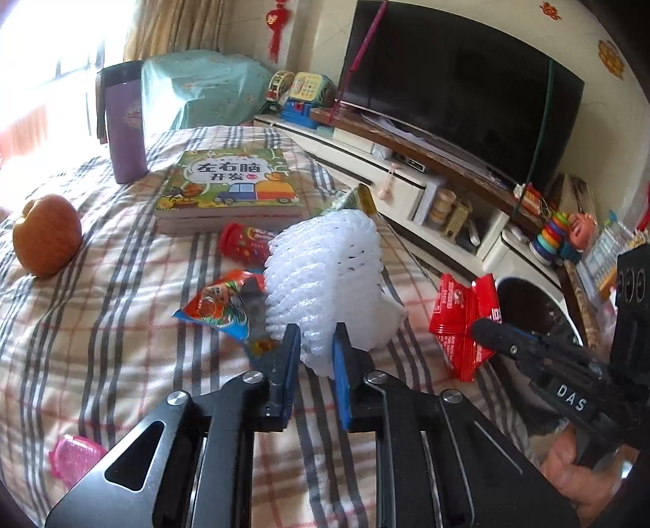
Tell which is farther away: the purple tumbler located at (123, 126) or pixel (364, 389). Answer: The purple tumbler located at (123, 126).
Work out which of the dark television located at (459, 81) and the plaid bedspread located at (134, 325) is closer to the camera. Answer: The plaid bedspread.
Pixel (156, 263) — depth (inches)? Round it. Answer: Roughly 8 in.
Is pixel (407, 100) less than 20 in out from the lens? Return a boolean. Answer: False
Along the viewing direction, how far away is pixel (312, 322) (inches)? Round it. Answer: Roughly 5 in.
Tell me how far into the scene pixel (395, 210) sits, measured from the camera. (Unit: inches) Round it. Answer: Roughly 45 in.
